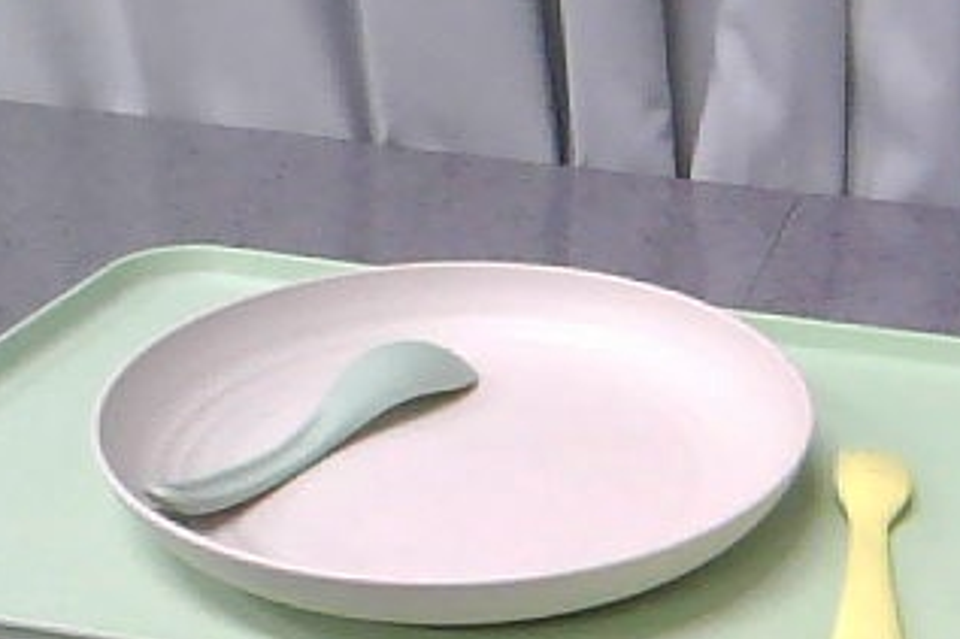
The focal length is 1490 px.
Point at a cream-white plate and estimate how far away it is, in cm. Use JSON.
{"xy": [631, 428], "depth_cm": 53.2}
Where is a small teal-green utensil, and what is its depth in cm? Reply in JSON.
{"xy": [401, 370], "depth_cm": 52.6}
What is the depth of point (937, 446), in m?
0.532
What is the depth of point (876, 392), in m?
0.568
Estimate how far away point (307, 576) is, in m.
0.390
